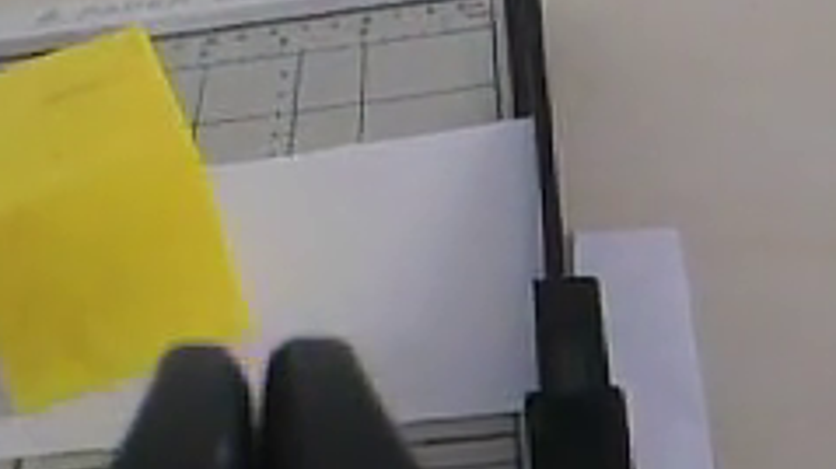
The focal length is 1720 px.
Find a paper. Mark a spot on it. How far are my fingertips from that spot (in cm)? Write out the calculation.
Where the fingertips would meet: pixel (256, 460), depth ≈ 12.0 cm
Paper: pixel (71, 180), depth ≈ 40.1 cm
Forward = object depth − fingertip depth = 40.1 − 12.0 = 28.1 cm
Right of the fingertips ≈ -4.4 cm
Down from the fingertips ≈ 1.0 cm
Total distance = √(forward² + right² + down²) = √(28.1² + (-4.4)² + 1.0²) = 28.5 cm
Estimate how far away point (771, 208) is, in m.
0.484
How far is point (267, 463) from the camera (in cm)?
9.9
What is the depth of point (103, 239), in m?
0.408
